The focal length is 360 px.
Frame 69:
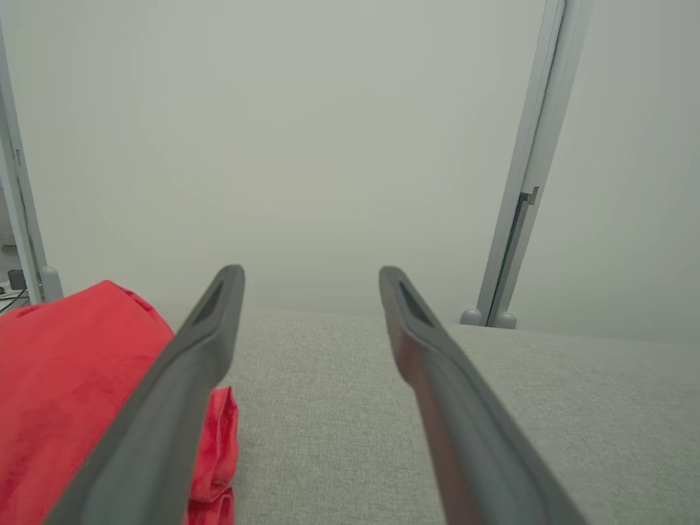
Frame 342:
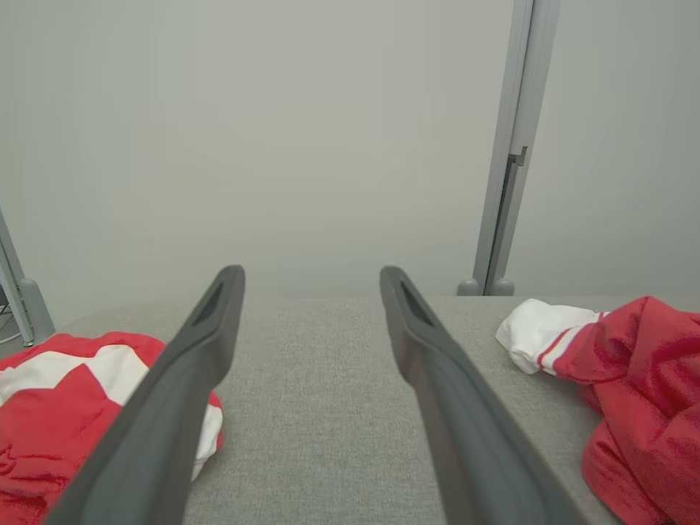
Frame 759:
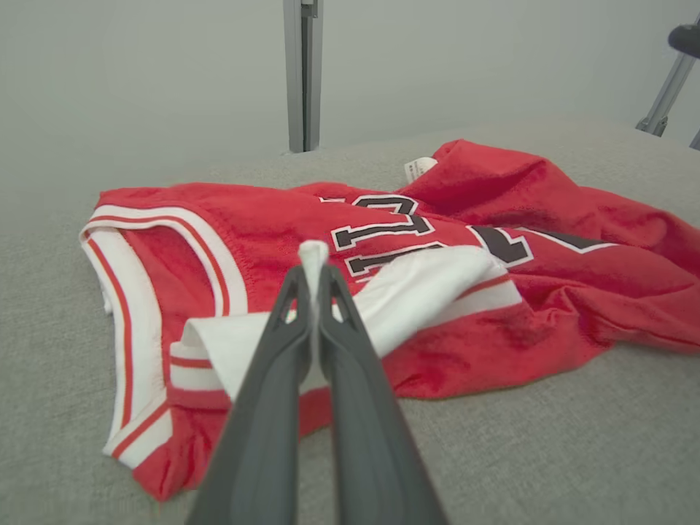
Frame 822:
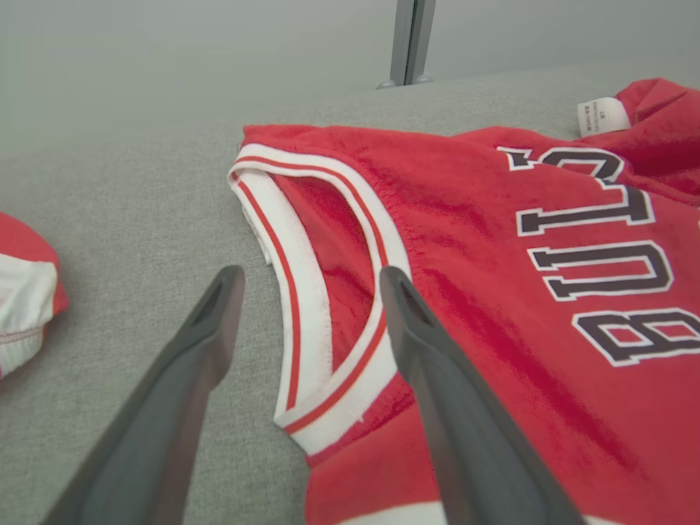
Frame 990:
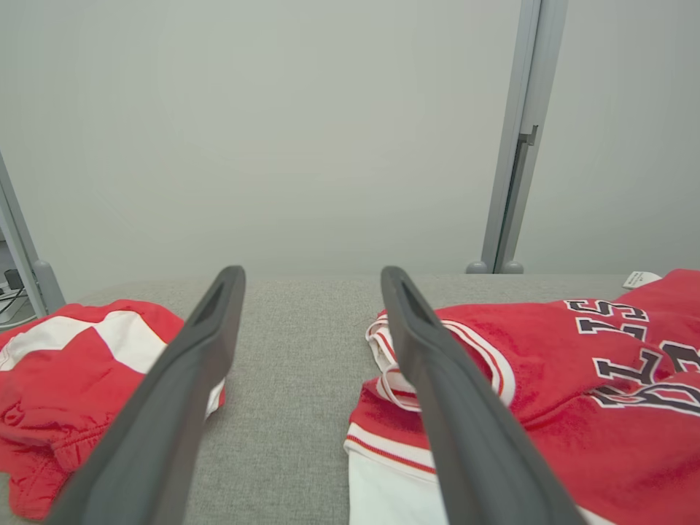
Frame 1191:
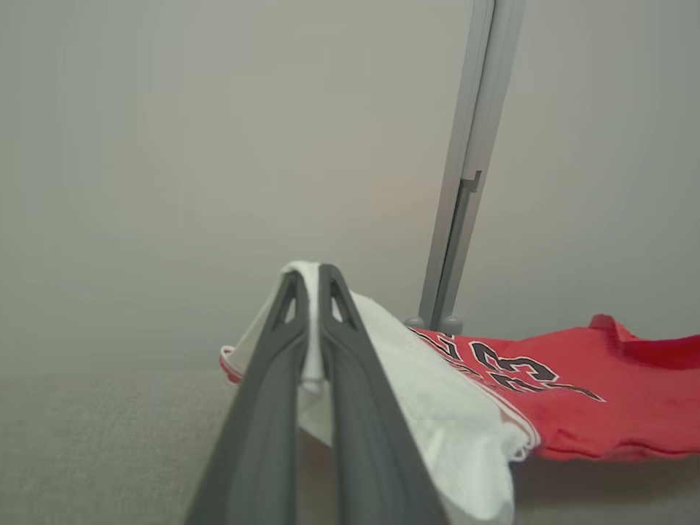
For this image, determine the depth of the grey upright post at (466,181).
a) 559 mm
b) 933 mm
a
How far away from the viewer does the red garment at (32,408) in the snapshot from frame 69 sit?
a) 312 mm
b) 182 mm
b
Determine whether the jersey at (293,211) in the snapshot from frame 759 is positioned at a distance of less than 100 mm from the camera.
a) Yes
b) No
b
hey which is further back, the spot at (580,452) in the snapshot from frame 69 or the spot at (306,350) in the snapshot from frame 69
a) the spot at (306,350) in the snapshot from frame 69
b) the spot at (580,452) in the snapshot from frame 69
a
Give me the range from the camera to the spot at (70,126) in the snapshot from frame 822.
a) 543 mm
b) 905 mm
a
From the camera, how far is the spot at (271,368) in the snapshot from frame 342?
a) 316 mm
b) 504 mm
a
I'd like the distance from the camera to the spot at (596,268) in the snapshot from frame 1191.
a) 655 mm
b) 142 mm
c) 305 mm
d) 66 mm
a
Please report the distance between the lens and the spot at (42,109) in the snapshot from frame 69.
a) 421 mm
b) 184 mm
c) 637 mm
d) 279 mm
c
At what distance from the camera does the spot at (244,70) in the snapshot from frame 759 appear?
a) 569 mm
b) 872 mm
a
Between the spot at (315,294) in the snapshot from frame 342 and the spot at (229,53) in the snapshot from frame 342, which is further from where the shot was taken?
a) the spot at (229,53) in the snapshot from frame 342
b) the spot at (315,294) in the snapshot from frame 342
b
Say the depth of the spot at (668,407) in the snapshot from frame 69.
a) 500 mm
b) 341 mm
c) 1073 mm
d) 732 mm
b
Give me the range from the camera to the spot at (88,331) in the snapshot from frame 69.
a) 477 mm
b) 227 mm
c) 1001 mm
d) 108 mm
b
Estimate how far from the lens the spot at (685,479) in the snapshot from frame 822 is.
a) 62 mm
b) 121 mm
b
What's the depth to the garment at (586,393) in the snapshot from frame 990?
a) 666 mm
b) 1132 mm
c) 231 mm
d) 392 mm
c
